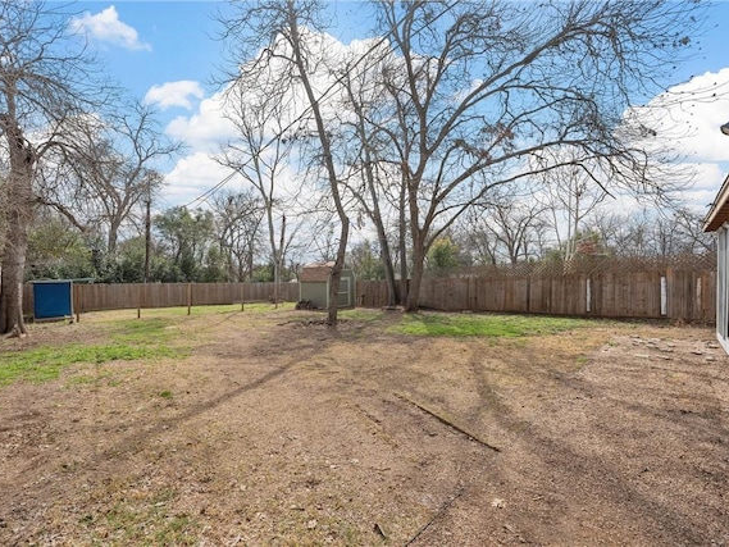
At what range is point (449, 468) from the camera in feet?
9.77

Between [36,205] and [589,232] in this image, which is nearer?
[36,205]

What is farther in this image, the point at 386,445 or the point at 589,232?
the point at 589,232

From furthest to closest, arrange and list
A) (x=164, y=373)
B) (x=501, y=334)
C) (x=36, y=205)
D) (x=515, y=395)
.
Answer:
(x=501, y=334), (x=36, y=205), (x=164, y=373), (x=515, y=395)

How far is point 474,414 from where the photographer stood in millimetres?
4090

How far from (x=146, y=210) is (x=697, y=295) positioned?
69.9 ft

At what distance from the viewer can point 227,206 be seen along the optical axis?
31721mm

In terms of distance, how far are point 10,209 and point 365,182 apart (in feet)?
27.4

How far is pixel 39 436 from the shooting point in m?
3.45

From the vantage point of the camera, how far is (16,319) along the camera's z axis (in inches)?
377

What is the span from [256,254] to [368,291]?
1661 cm

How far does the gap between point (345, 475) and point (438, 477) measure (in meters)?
0.58

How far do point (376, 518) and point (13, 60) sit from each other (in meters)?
4.79

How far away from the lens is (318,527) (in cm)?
227

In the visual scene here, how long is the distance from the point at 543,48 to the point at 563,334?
22.7 ft

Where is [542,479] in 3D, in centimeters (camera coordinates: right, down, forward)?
(108, 126, 281)

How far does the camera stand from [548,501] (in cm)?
254

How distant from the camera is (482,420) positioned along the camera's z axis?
3915 mm

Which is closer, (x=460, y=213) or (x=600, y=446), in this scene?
(x=600, y=446)

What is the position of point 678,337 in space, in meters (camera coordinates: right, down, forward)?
(6.00, 1.23, 8.90)

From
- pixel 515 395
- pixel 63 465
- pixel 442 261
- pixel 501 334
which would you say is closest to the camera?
pixel 63 465

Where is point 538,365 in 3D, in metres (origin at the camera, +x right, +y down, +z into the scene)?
(2.33, 1.24, 6.18)

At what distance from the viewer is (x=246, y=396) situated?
466 cm
